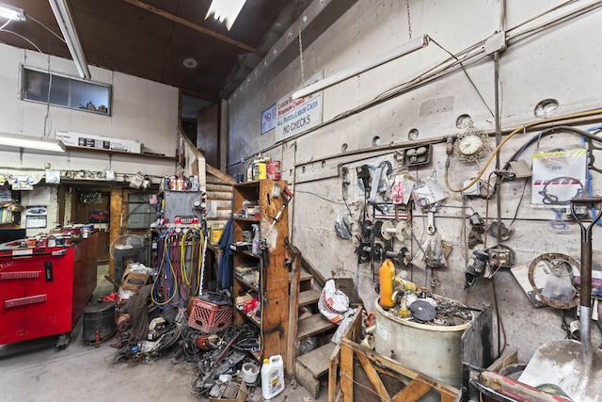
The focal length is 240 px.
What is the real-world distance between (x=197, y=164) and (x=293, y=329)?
3618 mm

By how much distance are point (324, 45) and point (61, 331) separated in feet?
15.7

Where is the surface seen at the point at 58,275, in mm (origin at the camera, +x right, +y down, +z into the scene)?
(-2695, 827, 2641)

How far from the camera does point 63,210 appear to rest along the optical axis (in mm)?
5418

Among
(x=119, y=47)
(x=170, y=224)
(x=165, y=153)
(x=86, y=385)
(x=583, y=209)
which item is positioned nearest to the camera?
(x=583, y=209)

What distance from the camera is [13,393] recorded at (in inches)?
81.2

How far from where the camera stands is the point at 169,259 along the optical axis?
11.4 ft

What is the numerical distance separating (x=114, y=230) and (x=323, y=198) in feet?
18.3

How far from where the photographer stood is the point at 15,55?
4879 mm

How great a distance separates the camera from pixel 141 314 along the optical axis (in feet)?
9.75

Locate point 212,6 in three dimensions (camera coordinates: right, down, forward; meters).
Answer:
(-0.94, -2.05, 2.50)

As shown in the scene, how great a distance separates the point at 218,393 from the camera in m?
2.00

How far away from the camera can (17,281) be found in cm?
248

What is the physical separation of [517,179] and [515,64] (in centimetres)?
80

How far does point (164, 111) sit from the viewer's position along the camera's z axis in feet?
21.0

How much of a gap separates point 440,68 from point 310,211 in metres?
2.13

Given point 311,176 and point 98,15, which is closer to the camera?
point 311,176

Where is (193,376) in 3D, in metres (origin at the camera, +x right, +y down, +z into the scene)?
(-1.05, 1.70, 2.31)

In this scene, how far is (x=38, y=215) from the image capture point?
16.3ft

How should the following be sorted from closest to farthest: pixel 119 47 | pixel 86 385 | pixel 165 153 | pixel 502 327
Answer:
pixel 502 327
pixel 86 385
pixel 119 47
pixel 165 153

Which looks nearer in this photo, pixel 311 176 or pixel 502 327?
pixel 502 327

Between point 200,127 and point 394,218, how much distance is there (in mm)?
6982

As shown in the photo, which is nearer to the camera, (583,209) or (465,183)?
(583,209)
